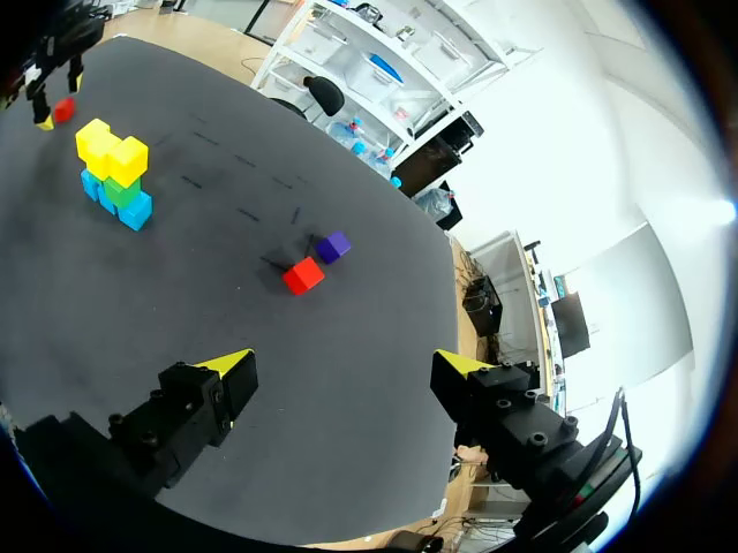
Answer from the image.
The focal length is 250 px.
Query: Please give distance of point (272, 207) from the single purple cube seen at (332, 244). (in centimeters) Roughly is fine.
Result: about 10 centimeters
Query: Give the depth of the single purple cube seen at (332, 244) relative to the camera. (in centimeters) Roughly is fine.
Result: about 31 centimeters
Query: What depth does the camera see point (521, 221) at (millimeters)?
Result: about 2086 millimeters
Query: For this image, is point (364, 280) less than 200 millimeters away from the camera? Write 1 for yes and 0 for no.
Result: 0
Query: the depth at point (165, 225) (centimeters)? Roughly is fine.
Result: about 21 centimeters
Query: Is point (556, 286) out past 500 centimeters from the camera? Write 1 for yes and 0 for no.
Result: 0
